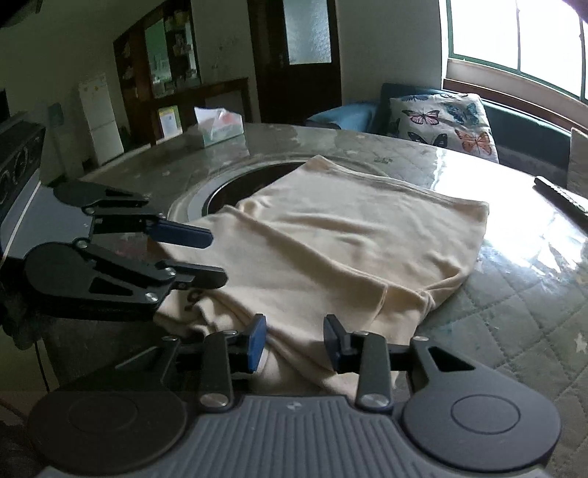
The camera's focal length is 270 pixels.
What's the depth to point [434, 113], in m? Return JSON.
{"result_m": 1.25}
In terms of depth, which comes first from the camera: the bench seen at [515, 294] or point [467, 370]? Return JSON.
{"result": "point [467, 370]"}
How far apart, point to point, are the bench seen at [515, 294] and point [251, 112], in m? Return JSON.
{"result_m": 2.72}
